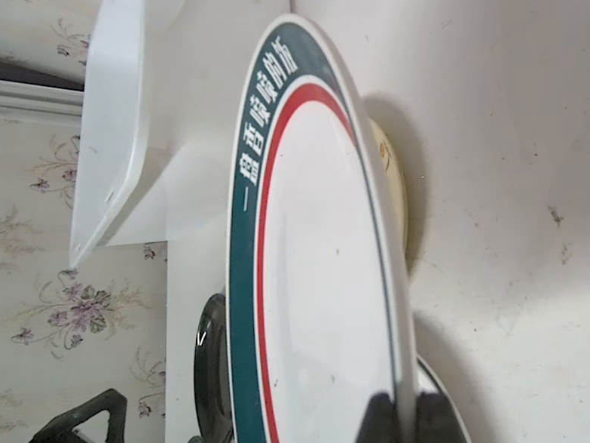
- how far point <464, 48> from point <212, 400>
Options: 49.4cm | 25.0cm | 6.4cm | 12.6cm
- 49.4cm
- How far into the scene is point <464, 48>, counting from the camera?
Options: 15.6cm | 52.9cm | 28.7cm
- 28.7cm
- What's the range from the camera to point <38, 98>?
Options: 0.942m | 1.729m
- 0.942m
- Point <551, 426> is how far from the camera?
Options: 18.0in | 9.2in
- 9.2in
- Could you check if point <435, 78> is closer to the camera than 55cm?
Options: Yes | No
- Yes
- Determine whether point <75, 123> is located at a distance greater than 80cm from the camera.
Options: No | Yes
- Yes
